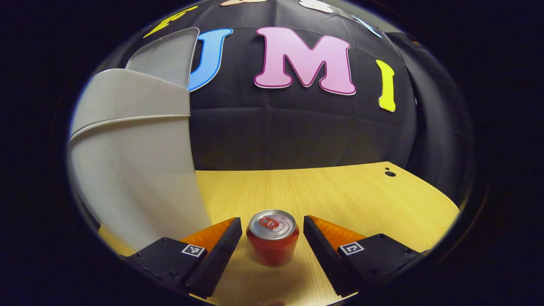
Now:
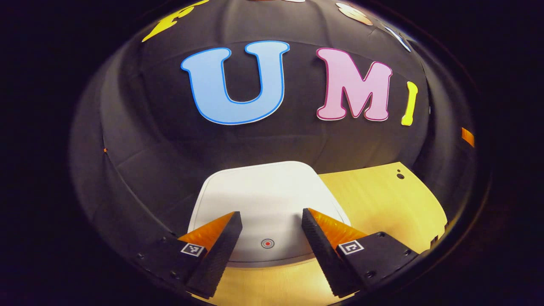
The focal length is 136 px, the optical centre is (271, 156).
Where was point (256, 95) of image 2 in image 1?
[196, 68]
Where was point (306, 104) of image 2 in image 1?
[245, 74]
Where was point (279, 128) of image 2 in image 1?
[213, 99]
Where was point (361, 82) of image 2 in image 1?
[308, 51]
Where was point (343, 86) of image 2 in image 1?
[285, 54]
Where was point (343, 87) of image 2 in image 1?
[285, 55]
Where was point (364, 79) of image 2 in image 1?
[311, 48]
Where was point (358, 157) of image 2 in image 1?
[326, 146]
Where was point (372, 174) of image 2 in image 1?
[351, 172]
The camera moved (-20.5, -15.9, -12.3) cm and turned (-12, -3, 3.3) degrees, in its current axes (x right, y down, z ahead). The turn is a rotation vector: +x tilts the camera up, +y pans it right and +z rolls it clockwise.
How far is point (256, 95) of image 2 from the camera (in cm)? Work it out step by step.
Same point in image 1: (196, 68)
Lens distortion: too large to triangulate
Estimated depth ≈ 37.0 cm
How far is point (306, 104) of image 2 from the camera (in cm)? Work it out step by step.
Same point in image 1: (245, 74)
Lens distortion: too large to triangulate
Estimated depth ≈ 40.4 cm
